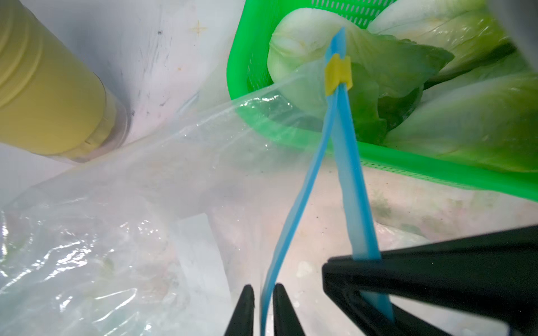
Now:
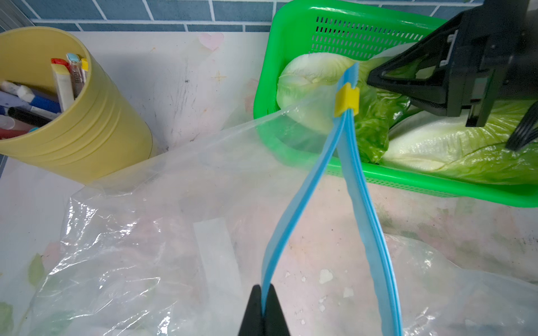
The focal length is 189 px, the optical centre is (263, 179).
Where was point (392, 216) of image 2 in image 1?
[392, 205]
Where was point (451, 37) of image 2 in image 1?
moved
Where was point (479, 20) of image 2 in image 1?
moved
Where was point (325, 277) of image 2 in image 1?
[303, 270]
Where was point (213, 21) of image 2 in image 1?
out of view
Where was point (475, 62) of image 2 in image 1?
moved
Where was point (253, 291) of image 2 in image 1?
on the gripper
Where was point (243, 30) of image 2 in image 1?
out of view
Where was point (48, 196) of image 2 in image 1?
out of view
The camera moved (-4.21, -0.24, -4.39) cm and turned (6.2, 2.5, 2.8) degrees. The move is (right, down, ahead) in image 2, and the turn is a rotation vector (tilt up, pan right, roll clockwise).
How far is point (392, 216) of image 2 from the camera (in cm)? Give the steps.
Same point in image 1: (392, 205)
Lens distortion: small
With the camera's turn undone = (392, 205) rotated by (-6.2, -2.5, -2.8) degrees = (384, 219)
Disparity in x = 384 - 392 = -8 px, too small to triangulate
Estimated depth ≈ 29.6 cm
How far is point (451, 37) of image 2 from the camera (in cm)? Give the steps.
Same point in image 1: it moved, so can't triangulate
Estimated depth ≈ 17.7 cm
